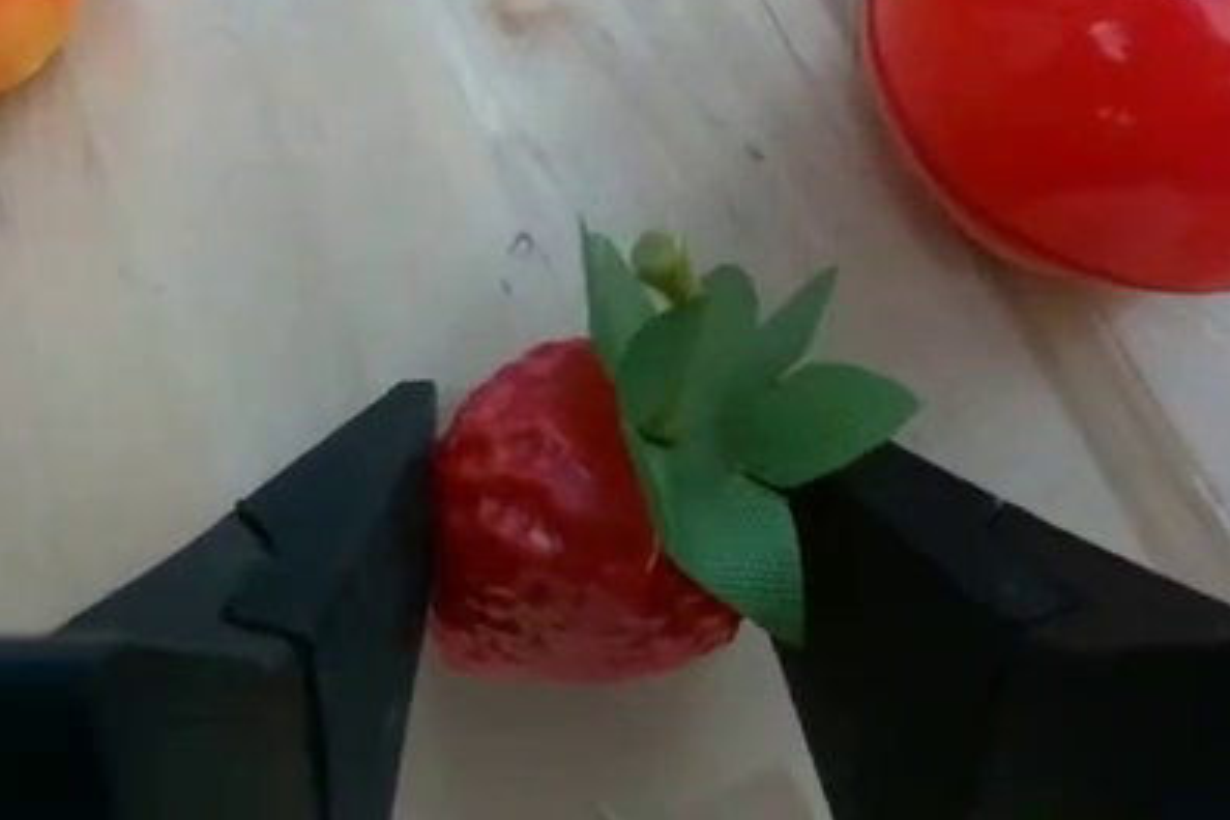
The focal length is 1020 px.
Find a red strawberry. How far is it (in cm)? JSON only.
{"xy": [622, 451], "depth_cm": 8.8}
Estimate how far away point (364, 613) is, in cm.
7.2
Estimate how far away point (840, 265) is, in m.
0.114
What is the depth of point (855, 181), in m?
0.116
